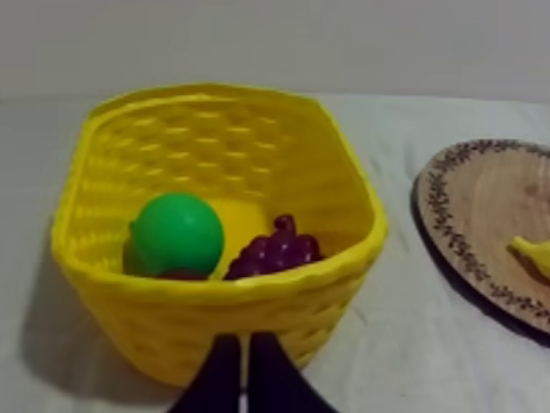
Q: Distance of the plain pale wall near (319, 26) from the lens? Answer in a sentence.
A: In camera coordinates, the plain pale wall near (319, 26) has a depth of 63.7 cm.
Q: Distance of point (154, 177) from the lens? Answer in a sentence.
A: In camera coordinates, point (154, 177) has a depth of 43.9 cm.
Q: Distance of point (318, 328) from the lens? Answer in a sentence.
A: In camera coordinates, point (318, 328) has a depth of 30.0 cm.
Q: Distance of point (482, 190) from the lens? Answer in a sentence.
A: In camera coordinates, point (482, 190) has a depth of 51.4 cm.
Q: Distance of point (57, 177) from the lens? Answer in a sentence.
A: In camera coordinates, point (57, 177) has a depth of 50.3 cm.
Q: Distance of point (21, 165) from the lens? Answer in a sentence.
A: In camera coordinates, point (21, 165) has a depth of 52.1 cm.
